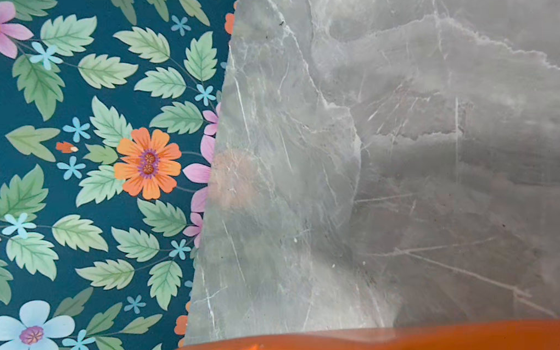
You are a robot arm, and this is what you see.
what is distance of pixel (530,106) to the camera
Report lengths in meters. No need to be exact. Around 0.17m.
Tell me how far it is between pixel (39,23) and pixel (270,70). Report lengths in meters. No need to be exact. Straight line: 0.34m.
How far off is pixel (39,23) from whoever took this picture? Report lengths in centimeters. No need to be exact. Maybe 64cm.
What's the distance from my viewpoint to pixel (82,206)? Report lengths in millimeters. 662mm.
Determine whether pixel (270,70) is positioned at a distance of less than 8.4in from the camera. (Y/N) N
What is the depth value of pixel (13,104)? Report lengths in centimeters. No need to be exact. It's roughly 63cm from the lens.
